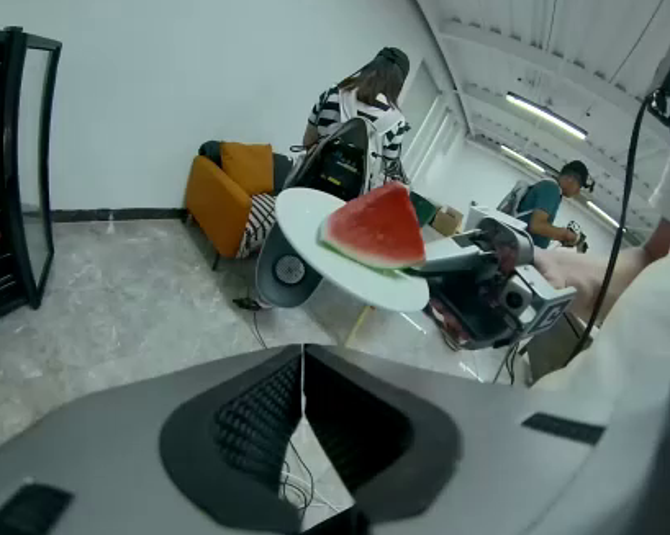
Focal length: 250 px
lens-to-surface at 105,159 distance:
99 cm.
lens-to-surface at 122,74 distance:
75 cm.
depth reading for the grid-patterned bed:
No grid-patterned bed in view.
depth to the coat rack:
Not in frame.
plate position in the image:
321,264
